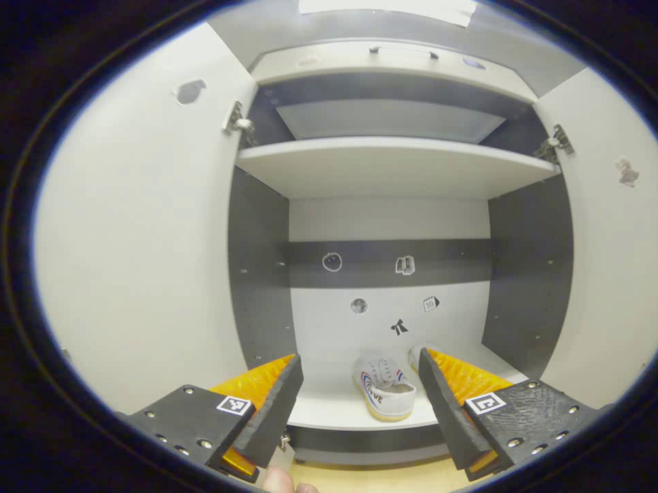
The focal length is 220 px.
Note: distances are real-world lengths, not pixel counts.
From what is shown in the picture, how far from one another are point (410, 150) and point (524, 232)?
0.32 metres

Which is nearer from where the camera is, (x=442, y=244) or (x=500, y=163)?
(x=500, y=163)

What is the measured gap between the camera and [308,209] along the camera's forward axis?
0.52 meters

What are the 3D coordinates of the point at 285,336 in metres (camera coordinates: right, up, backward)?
(-0.106, -0.232, -0.458)

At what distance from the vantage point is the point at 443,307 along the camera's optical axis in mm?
465

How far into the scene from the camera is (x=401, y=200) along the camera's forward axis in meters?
0.48

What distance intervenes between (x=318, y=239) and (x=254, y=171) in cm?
24.7

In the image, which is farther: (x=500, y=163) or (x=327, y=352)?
(x=327, y=352)

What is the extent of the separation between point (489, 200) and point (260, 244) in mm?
543

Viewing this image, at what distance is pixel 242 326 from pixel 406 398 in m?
0.27

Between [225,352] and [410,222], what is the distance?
46.0 cm

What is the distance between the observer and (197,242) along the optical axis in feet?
0.64

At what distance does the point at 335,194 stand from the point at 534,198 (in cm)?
43.0

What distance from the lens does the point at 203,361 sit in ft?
0.55

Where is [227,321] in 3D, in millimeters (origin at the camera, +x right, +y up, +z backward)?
(-127, -101, -231)

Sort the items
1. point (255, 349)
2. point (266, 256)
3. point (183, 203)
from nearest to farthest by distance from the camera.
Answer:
point (183, 203), point (255, 349), point (266, 256)

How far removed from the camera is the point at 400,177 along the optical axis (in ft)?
1.15

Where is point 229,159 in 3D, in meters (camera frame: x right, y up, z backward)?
(-0.132, 0.124, -0.240)

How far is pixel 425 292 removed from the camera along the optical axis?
0.47 metres

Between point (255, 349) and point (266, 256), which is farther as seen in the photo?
point (266, 256)

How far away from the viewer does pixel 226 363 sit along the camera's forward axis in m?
0.21

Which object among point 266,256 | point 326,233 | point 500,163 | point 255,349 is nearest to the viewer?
point 500,163

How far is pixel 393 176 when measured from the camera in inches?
13.61
